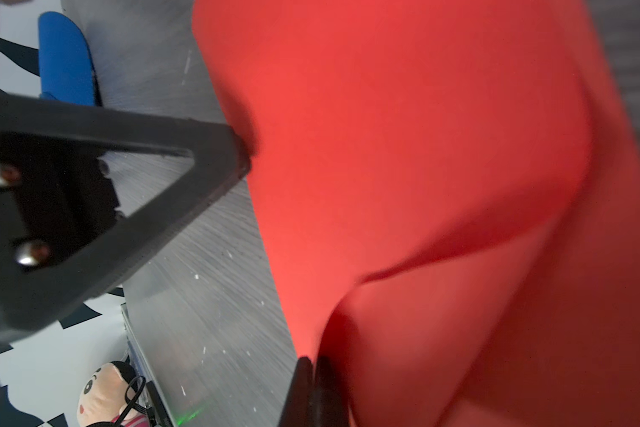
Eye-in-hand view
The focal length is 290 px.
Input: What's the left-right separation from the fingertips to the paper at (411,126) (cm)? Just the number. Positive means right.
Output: 1.9
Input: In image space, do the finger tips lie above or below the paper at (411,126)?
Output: below
